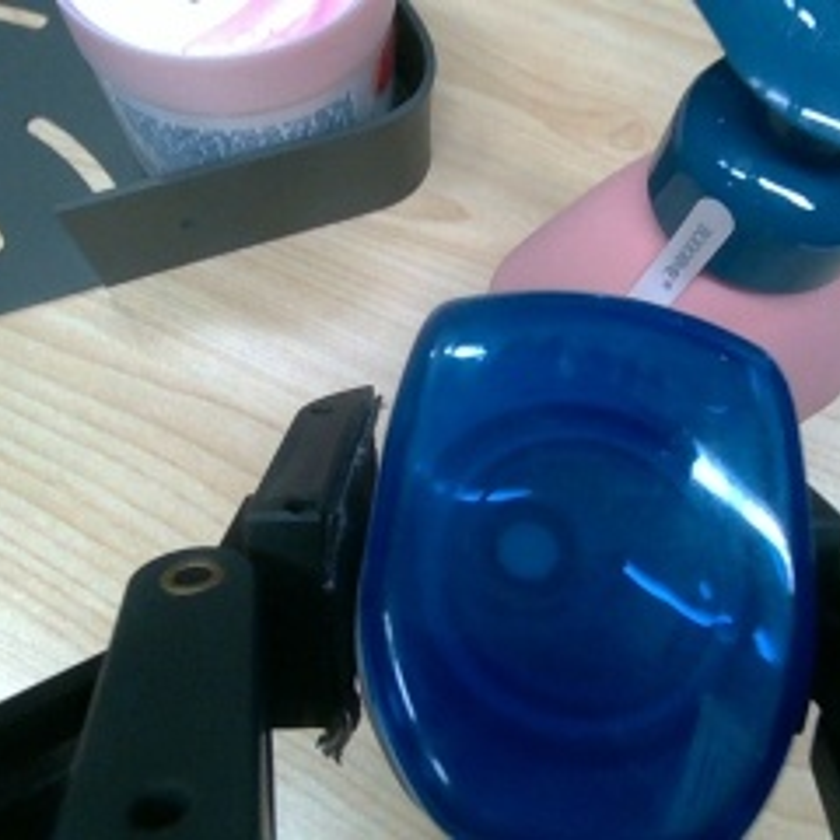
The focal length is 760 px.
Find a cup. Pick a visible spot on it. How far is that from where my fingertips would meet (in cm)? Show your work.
Where the fingertips would meet: at (492, 477), depth ~ 11.2 cm
Cup: at (236, 78), depth ~ 19.4 cm
Forward = object depth - fingertip depth = 19.4 - 11.2 = 8.2 cm
Right of the fingertips ~ -5.9 cm
Down from the fingertips ~ -9.6 cm
Distance = sqrt(forward**2 + right**2 + down**2) = sqrt(8.2**2 + (-5.9)**2 + (-9.6)**2) = 13.9 cm
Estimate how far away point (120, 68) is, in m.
0.20
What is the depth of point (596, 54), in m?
0.29
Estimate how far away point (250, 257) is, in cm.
25.1
